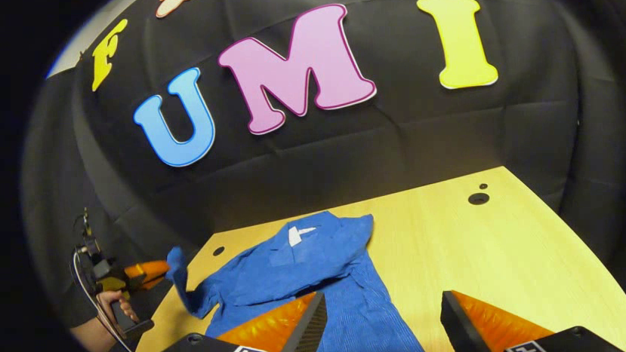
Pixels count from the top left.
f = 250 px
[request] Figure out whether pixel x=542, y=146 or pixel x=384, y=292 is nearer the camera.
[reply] Pixel x=384, y=292
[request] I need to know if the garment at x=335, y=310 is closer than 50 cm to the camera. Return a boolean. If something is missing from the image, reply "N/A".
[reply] True
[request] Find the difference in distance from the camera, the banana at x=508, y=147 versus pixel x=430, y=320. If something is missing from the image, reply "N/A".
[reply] N/A
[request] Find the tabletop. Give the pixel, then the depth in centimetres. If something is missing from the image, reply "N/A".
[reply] x=516, y=257, 27.0 cm
